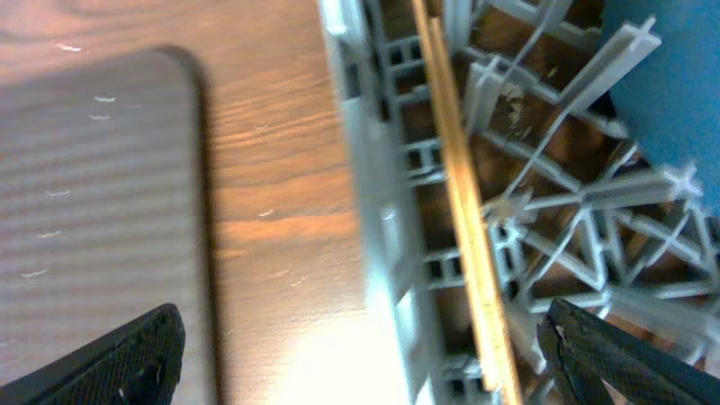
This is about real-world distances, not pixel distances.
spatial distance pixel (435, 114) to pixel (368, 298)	12.4 centimetres
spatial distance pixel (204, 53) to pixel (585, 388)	30.6 centimetres
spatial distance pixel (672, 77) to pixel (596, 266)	9.8 centimetres
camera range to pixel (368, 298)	23.9 centimetres
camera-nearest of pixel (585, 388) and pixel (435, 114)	Pixel (585, 388)
